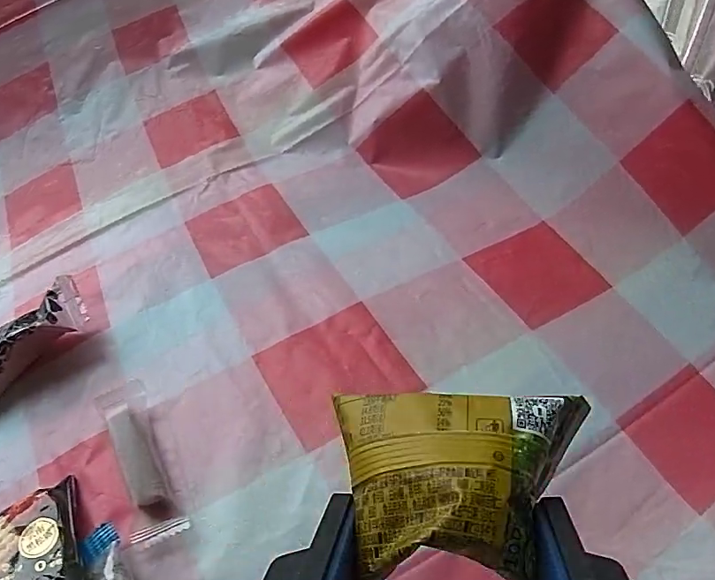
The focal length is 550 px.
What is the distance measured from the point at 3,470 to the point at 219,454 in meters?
0.111

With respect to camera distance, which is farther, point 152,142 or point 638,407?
point 152,142

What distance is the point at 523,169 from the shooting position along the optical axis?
29.6 cm

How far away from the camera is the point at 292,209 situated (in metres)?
0.299

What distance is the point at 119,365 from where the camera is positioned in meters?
0.236

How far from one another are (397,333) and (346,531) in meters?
0.144

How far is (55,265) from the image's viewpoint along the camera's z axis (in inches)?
11.31

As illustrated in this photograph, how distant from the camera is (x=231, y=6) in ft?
1.261

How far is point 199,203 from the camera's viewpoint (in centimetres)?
30.9

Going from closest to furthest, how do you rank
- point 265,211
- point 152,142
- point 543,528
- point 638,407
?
point 543,528
point 638,407
point 265,211
point 152,142

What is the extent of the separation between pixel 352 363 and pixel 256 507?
73 millimetres

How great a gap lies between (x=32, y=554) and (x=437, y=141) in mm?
288

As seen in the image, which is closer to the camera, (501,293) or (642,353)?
(642,353)

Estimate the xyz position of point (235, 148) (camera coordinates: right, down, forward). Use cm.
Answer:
(-8.0, -9.1, 33.8)

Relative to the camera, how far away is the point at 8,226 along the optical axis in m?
0.311

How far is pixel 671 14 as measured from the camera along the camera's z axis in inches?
36.26

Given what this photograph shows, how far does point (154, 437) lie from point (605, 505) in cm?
18.2

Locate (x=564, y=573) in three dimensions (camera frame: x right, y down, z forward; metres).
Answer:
(0.034, 0.047, 0.078)

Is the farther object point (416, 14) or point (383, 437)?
point (416, 14)

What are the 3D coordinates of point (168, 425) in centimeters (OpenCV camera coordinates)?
(-8.0, 5.3, 21.3)

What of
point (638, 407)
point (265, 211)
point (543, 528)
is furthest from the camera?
point (265, 211)

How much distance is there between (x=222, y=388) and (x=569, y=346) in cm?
15.2

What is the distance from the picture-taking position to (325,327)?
0.242 m
